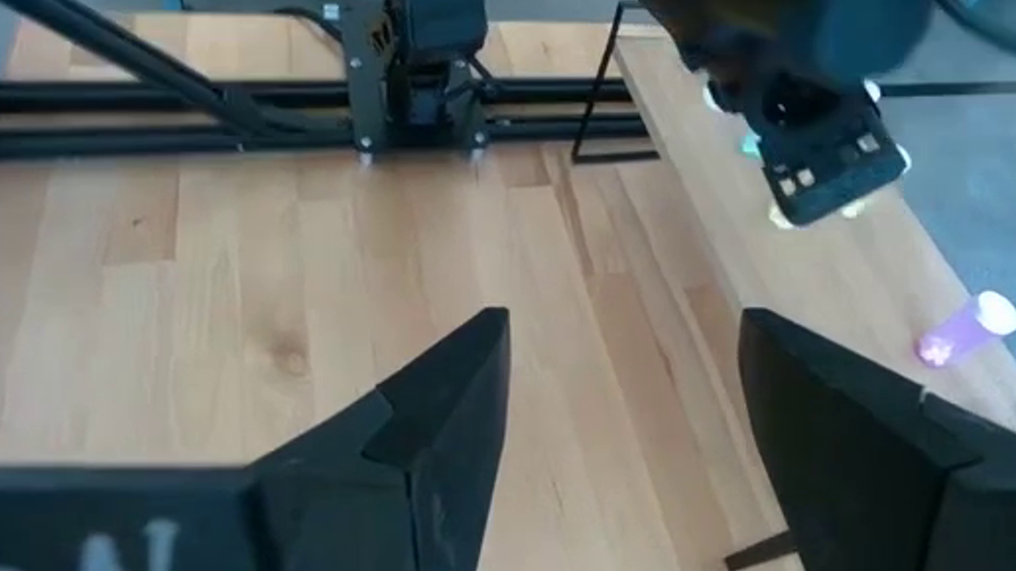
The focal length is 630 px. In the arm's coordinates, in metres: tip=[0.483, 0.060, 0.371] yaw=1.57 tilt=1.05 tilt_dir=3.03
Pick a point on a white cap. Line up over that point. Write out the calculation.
White cap: at (997, 314)
Spot straight below the gripper: below the image
Gap right in the image ~ 0.300 m
Gap up in the image ~ 0.148 m
Image right, in the arm's axes = (cos(yaw), sin(yaw)) = (cos(1.57), sin(1.57)) = (0.001, 1.000)
Image up, in the arm's axes = (-sin(yaw), cos(yaw)) = (-1.000, 0.001)
Move = gap right * image right + gap up * image up = 0.300 * (0.001, 1.000) + 0.148 * (-1.000, 0.001) = (-0.148, 0.300) m
Target = tip + move = (0.483, 0.060) + (-0.148, 0.300) = (0.335, 0.360) m
Length of the move = sqrt((-0.148)**2 + 0.300**2) = 0.335 m
Lined up to begin with (within 0.02 m)? 0.335 >= 0.02, so no
